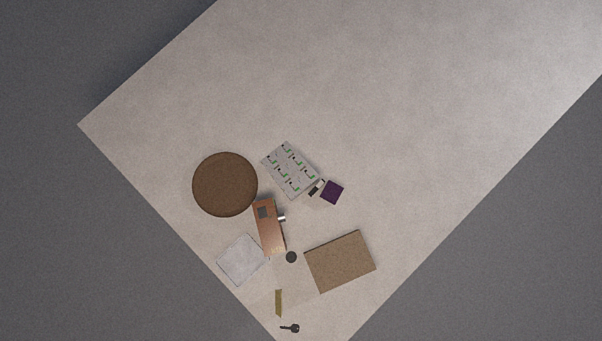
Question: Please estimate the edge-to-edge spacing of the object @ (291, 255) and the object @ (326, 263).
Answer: 0.7 in.

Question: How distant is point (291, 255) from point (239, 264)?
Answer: 5.5 in.

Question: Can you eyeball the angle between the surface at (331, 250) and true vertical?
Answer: 90°.

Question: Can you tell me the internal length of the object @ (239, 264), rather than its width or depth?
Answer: 4.2 in.

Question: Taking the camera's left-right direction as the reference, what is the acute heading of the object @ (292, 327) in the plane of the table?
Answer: 6°.

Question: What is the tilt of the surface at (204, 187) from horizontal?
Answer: 0°.

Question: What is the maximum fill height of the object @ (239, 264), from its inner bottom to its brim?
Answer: 0.4 in.

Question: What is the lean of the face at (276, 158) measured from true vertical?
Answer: 62°.

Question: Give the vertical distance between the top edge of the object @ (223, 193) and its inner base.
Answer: 0.5 in.

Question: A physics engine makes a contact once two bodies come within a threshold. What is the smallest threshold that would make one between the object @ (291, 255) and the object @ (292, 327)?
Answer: 6.1 in.

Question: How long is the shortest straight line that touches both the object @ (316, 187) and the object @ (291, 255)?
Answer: 5.9 in.

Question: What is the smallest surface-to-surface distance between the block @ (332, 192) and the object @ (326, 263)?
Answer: 3.3 in.

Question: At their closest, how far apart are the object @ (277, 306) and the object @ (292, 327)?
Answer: 1.2 in.

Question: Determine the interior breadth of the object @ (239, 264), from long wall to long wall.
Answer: 3.5 in.

